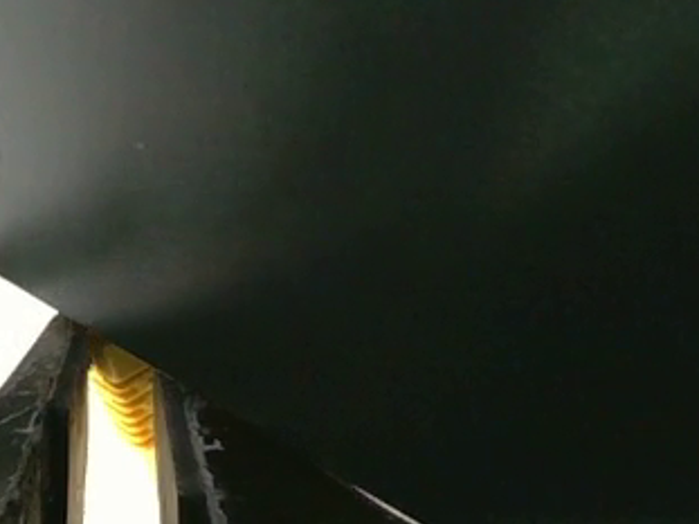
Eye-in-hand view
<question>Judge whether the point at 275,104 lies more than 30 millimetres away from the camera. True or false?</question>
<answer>true</answer>
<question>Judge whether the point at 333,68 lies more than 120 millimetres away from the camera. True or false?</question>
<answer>false</answer>
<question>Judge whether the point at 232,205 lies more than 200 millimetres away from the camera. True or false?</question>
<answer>false</answer>
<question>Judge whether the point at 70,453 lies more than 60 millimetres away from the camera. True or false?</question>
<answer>true</answer>
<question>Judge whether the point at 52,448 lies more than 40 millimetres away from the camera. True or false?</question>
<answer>true</answer>
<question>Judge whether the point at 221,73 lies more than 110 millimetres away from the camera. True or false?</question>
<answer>false</answer>
